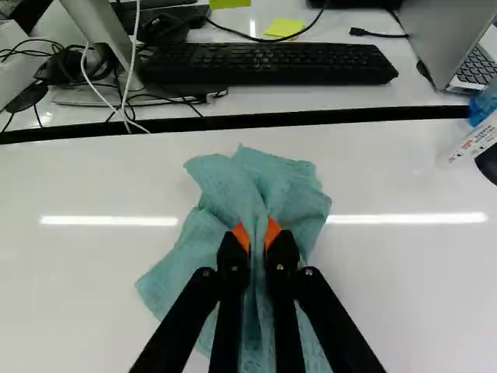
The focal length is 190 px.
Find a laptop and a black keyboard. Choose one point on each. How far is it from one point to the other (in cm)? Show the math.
Laptop: at (444, 29), depth: about 28.4 cm
Black keyboard: at (320, 64), depth: about 31.6 cm
Gap in the image plane: about 20.6 cm
Depth gap = 31.6 - 28.4 = 3.2 cm
Total distance = sqrt(gap in the image plane^2 + depth gap^2) = sqrt(20.6^2 + 3.2^2) = 20.8 cm
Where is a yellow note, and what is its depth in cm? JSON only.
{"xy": [282, 27], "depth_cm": 43.5}
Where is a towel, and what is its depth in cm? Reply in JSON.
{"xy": [251, 186], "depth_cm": 17.1}
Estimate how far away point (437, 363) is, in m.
0.155
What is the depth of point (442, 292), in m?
0.180
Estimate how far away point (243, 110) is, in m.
0.311
